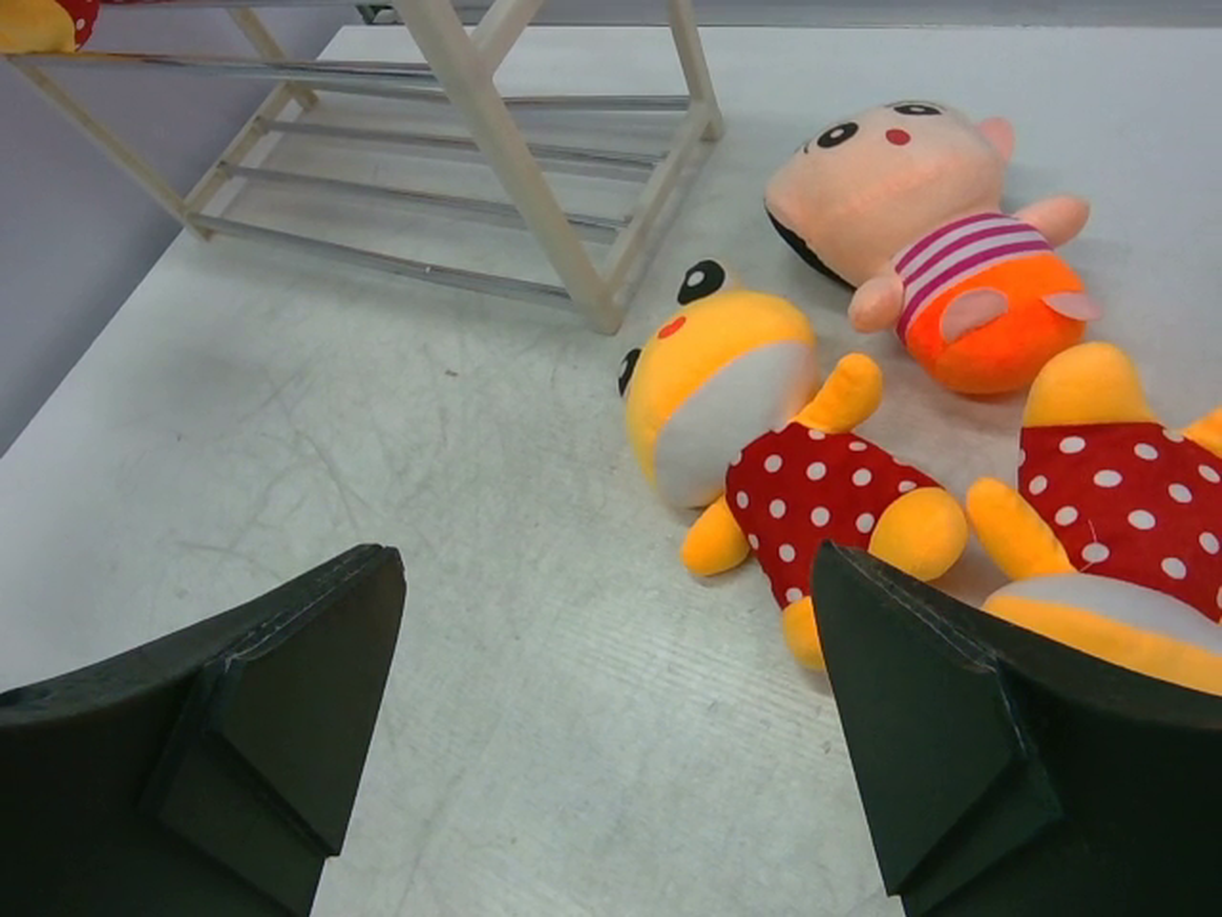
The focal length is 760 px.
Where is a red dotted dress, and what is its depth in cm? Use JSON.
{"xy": [804, 488], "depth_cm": 32.5}
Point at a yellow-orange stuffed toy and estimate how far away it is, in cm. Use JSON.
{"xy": [1104, 539], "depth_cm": 27.4}
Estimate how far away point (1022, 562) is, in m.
0.286
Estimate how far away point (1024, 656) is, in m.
0.085
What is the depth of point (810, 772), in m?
0.328
